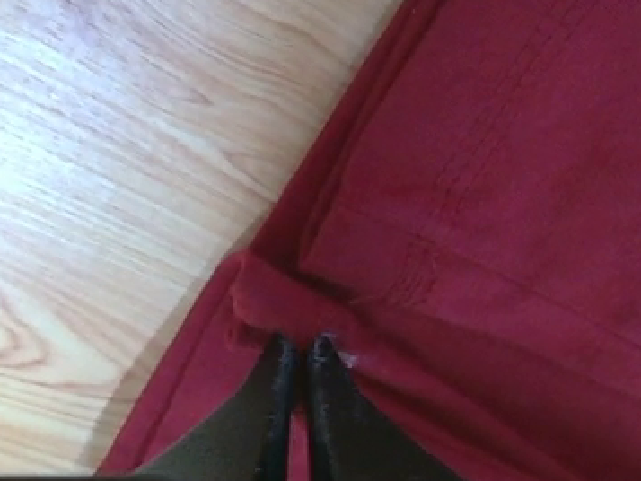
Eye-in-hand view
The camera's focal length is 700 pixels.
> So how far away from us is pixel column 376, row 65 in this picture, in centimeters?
13.6
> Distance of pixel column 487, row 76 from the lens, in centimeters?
13.8
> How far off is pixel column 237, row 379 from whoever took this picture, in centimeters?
16.6
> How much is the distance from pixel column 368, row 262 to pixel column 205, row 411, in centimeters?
5.6
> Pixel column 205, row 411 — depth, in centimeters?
16.9
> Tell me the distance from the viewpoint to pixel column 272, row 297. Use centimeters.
15.3
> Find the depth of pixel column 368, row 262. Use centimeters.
15.2
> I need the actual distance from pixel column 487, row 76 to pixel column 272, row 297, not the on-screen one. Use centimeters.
6.4
